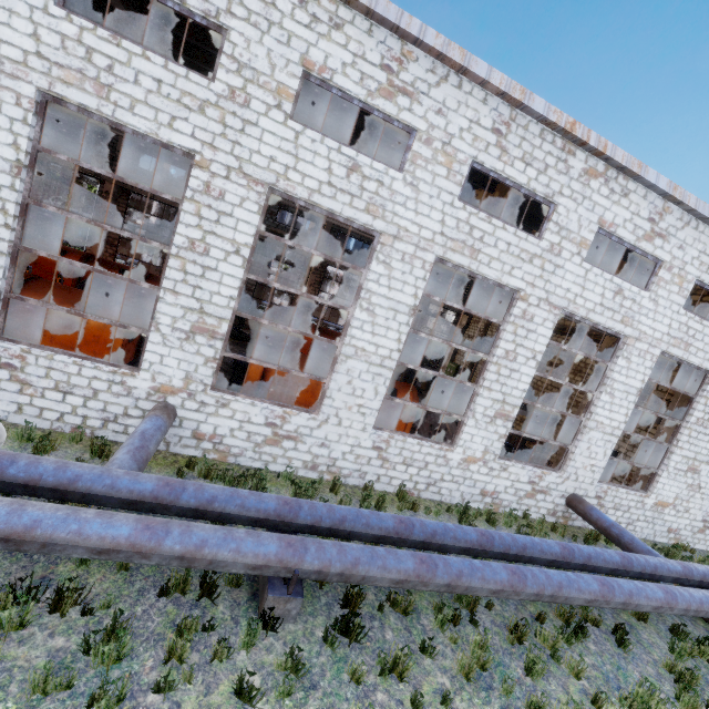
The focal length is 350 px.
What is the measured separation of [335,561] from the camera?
18.4 feet

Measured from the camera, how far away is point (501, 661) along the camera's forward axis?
6.29 meters

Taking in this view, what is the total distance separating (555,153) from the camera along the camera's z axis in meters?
9.52

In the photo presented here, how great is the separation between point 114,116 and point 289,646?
10131 mm

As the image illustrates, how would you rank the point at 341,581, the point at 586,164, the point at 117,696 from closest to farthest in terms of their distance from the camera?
the point at 117,696, the point at 341,581, the point at 586,164

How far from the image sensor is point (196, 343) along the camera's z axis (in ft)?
28.0

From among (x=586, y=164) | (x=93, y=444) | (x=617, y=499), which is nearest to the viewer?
(x=93, y=444)

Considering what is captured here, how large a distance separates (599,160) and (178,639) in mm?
13930

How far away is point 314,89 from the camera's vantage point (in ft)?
39.3

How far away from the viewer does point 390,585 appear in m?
5.91

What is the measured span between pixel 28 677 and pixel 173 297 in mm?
6517

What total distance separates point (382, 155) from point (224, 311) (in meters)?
10.1

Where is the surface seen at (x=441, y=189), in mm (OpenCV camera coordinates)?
(2217, -4195, 9039)

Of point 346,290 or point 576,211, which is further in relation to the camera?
point 346,290

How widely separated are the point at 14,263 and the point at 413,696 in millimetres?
10776

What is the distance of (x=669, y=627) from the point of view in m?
8.98

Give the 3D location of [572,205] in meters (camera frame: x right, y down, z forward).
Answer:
(6.14, -4.20, 10.00)

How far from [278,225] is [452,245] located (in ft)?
61.9

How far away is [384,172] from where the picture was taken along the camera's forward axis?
8.62 meters

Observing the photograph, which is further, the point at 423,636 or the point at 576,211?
the point at 576,211

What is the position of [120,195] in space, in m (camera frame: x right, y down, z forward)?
(-15.03, -10.19, 22.73)

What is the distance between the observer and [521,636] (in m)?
6.82
